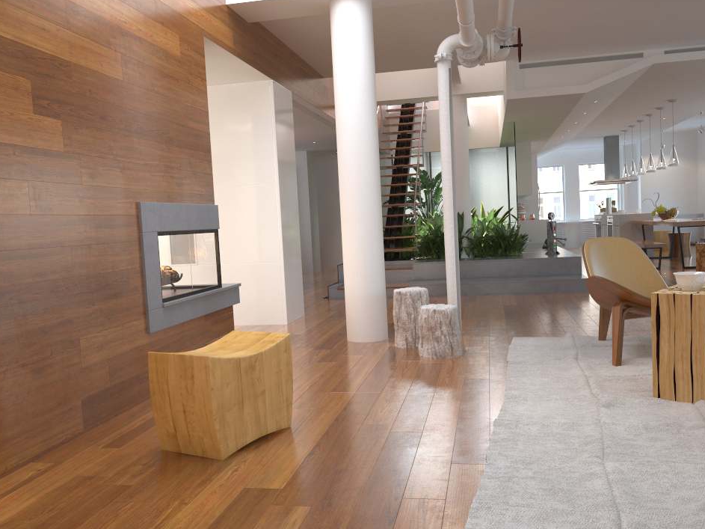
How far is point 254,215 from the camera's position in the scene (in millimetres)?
6264

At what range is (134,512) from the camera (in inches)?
86.9

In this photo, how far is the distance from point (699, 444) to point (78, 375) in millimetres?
2671

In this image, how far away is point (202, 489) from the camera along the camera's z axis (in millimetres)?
2365

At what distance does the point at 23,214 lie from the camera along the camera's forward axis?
278 cm

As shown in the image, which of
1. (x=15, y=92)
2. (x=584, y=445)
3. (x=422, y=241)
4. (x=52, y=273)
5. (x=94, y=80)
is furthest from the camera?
(x=422, y=241)

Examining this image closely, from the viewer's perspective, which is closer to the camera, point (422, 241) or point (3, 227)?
point (3, 227)

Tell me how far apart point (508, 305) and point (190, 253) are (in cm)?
365

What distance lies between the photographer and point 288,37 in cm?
633

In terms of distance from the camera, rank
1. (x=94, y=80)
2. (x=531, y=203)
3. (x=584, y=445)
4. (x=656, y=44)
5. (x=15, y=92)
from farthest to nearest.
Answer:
(x=531, y=203) > (x=656, y=44) > (x=94, y=80) > (x=15, y=92) > (x=584, y=445)

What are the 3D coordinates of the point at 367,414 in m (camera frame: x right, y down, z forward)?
(0.07, 0.72, 3.19)

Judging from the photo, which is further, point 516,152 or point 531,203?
point 531,203

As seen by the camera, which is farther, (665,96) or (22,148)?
(665,96)

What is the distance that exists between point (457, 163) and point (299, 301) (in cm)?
350

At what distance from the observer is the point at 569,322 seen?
18.2 feet

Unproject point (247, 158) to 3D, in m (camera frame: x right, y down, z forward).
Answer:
(-0.98, -0.99, 6.24)

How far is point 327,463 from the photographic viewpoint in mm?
2555

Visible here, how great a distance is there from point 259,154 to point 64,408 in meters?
3.66

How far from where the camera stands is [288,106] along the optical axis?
658cm

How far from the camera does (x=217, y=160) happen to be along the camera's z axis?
6.30 meters

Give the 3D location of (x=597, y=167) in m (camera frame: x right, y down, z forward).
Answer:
(6.33, -2.51, 17.07)

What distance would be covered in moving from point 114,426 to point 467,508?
1891 millimetres

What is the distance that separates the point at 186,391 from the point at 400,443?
90 cm
